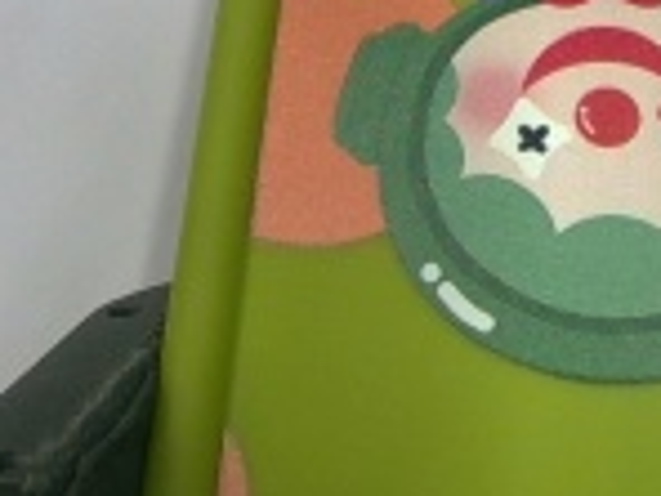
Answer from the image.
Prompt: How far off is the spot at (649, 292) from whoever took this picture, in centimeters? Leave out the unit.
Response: 7.1

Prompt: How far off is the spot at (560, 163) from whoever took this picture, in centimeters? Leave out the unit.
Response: 7.6

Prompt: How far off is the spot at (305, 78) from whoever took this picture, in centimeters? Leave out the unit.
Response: 8.5

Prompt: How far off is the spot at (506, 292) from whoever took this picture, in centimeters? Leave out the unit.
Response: 7.3

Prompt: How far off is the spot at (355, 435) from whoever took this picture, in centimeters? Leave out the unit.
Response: 7.3

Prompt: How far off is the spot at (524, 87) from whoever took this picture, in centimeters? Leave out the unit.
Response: 8.0

